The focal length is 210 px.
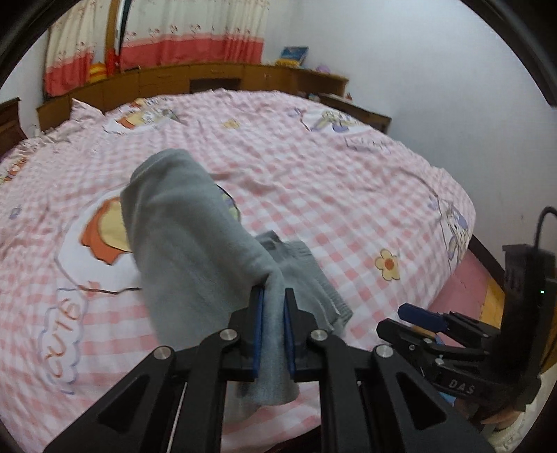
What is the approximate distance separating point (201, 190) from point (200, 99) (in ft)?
3.159

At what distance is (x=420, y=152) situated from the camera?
4.502ft

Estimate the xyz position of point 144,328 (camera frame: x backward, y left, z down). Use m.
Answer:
(-0.174, 0.126, 0.091)

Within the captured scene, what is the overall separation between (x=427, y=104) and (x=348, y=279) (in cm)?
188.5

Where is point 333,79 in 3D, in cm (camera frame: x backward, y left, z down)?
(-171.7, -67.3, -166.0)

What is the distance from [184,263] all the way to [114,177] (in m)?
0.395

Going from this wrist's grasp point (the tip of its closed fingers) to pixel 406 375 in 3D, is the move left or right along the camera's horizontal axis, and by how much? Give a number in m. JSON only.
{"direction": "right", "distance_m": 0.046}

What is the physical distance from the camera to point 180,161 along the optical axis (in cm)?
15.2

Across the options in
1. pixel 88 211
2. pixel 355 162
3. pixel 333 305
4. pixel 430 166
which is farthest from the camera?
pixel 430 166

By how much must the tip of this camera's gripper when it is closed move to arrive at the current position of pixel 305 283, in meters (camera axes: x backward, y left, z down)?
(-0.101, -0.040, 0.016)

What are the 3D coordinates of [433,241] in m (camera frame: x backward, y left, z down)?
(-0.344, -0.335, 0.007)

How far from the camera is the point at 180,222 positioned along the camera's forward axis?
5.38 inches

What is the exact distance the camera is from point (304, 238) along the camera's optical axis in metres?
0.311

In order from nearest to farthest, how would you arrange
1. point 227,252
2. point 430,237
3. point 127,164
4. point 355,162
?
point 227,252
point 430,237
point 127,164
point 355,162

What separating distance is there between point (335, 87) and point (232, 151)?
6.727 ft

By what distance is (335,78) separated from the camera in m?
1.679

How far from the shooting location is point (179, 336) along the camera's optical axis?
14.1cm

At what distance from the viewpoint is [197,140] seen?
48.8 centimetres

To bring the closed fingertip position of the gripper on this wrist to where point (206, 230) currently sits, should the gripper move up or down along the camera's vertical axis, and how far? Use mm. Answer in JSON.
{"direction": "up", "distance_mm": 39}

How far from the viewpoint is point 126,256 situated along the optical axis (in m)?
0.234

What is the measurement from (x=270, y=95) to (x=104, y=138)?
0.681 meters

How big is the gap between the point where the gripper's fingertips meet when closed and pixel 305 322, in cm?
4.8

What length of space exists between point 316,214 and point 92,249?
36.1cm

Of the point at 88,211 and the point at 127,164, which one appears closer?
the point at 88,211

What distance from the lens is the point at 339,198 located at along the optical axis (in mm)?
386

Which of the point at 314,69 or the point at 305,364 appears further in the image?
the point at 314,69

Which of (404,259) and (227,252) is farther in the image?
(404,259)
